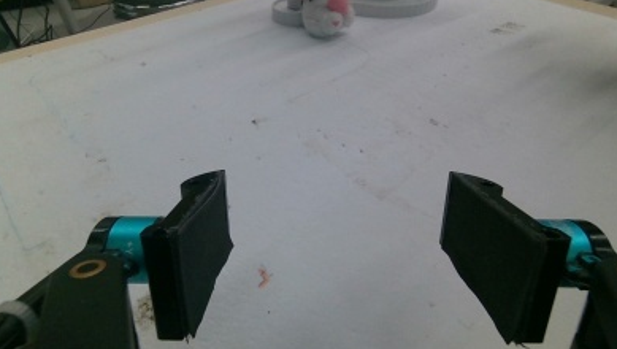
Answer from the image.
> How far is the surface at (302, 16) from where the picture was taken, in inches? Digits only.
15.1
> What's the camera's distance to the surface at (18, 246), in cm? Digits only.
19.1
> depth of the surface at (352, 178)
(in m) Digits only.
0.236
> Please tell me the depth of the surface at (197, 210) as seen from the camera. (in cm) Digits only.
8.0
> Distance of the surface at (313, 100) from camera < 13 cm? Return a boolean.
False
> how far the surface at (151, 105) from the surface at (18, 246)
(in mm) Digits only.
145
